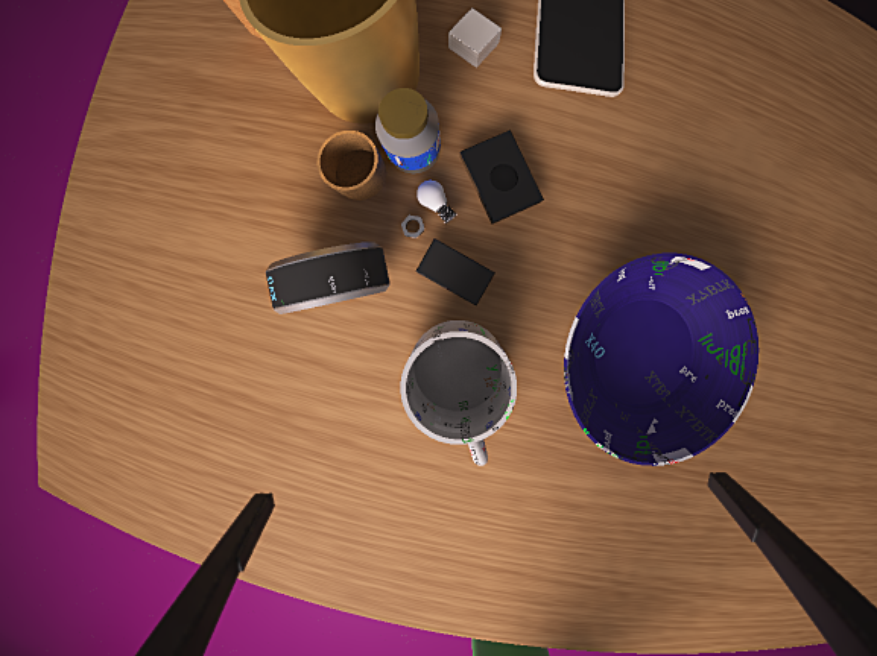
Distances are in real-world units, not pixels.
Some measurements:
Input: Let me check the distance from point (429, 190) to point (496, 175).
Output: 5 cm.
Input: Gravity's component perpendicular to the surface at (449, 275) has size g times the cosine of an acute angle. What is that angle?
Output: 0 deg.
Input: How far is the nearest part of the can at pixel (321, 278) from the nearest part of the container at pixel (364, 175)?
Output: 4 cm.
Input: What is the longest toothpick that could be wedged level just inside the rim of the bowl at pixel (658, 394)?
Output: 15 cm.
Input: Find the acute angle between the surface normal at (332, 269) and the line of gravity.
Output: 19 deg.
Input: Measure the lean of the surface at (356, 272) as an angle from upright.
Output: 50 deg.
